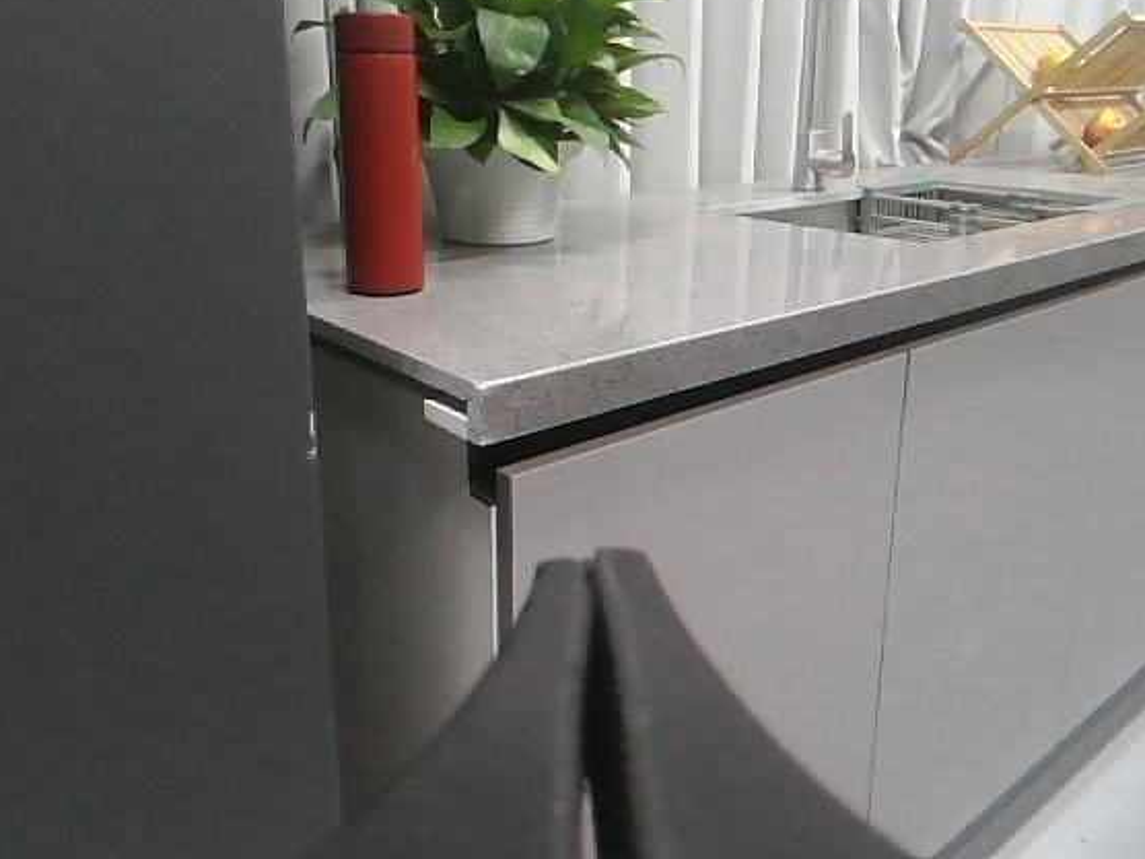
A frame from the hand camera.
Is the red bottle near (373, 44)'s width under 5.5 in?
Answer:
yes
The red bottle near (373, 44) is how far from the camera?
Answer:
~86.9 cm
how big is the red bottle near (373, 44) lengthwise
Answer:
~24.8 cm
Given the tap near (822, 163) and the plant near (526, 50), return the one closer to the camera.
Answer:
the plant
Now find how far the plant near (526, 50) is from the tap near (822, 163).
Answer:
~80.8 cm
